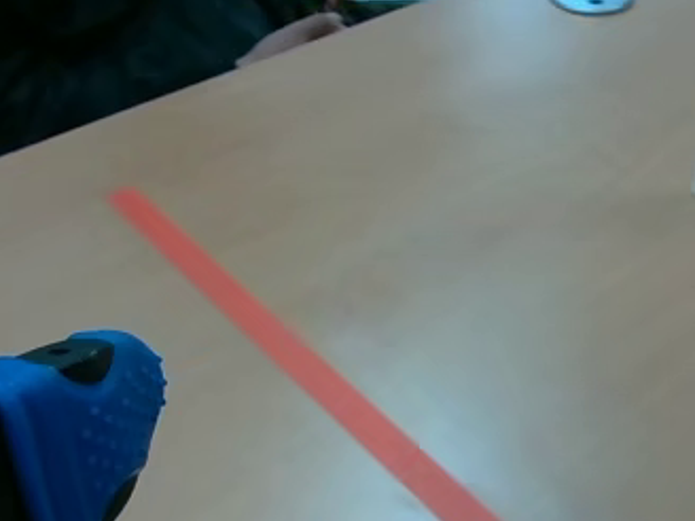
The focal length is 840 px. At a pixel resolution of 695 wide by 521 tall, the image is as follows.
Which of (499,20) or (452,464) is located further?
(499,20)

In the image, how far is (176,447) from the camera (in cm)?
39.7

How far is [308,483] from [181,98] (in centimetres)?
37.4

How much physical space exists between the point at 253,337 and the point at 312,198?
0.127 m

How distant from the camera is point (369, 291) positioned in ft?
1.553

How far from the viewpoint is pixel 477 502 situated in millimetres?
359

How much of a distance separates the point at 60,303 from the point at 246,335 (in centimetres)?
11.2

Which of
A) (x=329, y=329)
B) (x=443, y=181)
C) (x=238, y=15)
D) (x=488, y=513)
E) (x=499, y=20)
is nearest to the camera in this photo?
(x=488, y=513)

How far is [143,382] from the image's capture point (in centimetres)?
10.6

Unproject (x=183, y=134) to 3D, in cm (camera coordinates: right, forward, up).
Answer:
(-11.5, 61.5, 8.9)

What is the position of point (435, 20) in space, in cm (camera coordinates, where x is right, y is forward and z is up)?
(7.7, 73.8, 20.8)

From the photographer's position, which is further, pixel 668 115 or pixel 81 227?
pixel 668 115

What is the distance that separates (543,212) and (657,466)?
0.648ft

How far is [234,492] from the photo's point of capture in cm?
37.5

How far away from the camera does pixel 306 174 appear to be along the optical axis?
56.7 cm

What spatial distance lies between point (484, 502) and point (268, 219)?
24.3cm

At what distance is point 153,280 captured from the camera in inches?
19.42

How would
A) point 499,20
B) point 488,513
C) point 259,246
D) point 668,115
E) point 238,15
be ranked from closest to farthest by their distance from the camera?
point 488,513 < point 259,246 < point 668,115 < point 499,20 < point 238,15

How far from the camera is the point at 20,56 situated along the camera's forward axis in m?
0.831

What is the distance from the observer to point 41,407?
9.0 cm

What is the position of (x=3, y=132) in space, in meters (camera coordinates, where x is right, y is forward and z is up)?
(-0.331, 0.849, 0.122)

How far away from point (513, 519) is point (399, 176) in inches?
10.59

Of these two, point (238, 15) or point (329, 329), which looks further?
point (238, 15)
